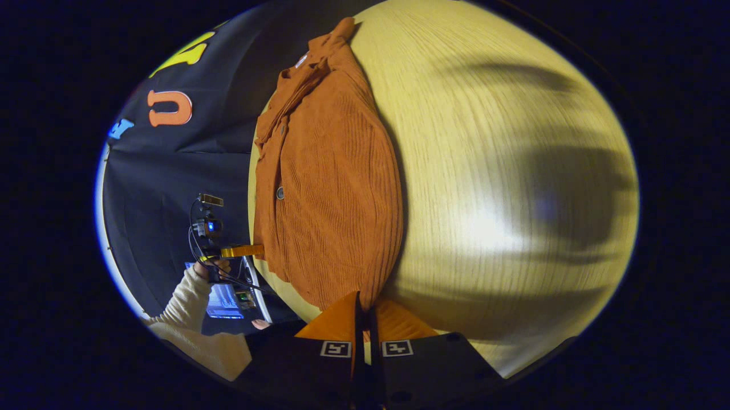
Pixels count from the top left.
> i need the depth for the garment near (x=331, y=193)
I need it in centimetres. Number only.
16.6
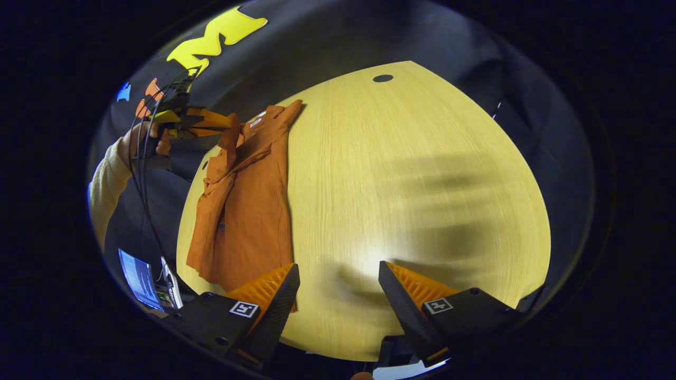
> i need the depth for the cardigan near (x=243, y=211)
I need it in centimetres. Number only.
30.0
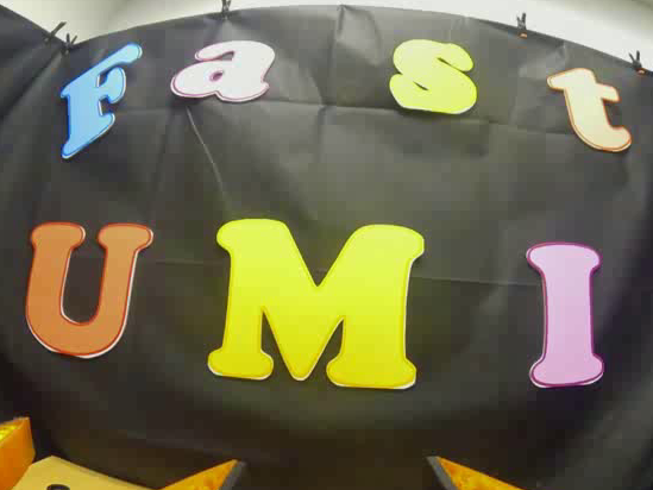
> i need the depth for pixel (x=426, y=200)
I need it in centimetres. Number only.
66.7
